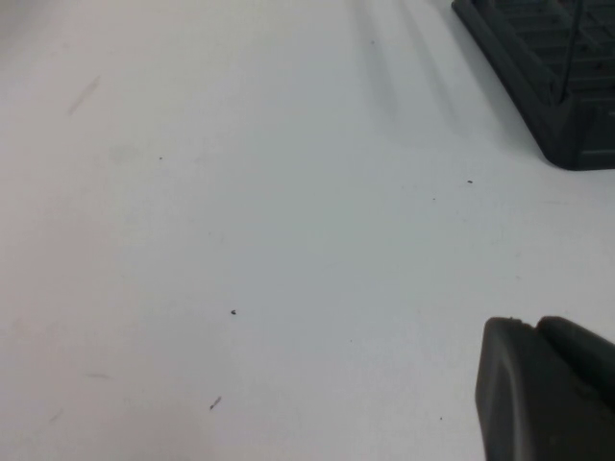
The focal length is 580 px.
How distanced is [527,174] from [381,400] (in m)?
0.156

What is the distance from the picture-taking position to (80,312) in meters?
0.263

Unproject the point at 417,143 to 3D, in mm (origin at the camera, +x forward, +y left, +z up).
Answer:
(334, -66, 54)

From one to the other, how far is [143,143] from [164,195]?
64 millimetres

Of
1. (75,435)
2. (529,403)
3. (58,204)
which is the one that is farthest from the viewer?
(58,204)

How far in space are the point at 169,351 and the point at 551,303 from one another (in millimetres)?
155

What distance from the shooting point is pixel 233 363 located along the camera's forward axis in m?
0.230

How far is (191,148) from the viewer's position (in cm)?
35.9

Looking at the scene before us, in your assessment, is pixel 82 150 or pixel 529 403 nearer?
pixel 529 403

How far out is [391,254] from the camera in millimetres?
266

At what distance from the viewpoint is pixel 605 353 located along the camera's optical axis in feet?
0.312

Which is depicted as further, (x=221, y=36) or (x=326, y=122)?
(x=221, y=36)

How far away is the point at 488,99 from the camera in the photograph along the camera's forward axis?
36.4 cm

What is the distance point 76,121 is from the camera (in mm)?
406

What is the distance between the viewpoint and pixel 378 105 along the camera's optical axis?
37.3cm

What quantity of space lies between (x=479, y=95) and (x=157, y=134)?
20.7 cm

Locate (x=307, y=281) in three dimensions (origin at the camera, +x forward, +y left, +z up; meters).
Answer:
(0.260, -0.003, -0.020)

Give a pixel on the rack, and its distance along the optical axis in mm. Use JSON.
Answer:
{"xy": [566, 115], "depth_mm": 288}
